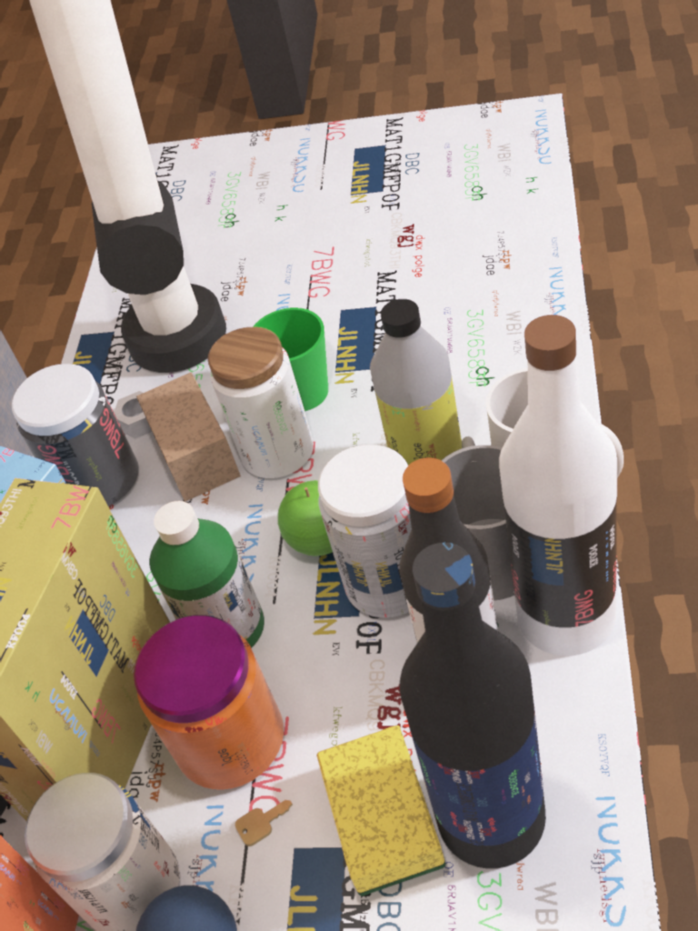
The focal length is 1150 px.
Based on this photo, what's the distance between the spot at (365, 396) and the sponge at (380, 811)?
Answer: 42.6 centimeters
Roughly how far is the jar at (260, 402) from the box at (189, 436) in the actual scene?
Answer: 9.0 centimeters
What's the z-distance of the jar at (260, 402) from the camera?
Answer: 95.4 centimeters
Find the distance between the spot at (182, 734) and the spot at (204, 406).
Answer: 34.6 centimeters
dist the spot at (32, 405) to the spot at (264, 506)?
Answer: 21.7 centimeters
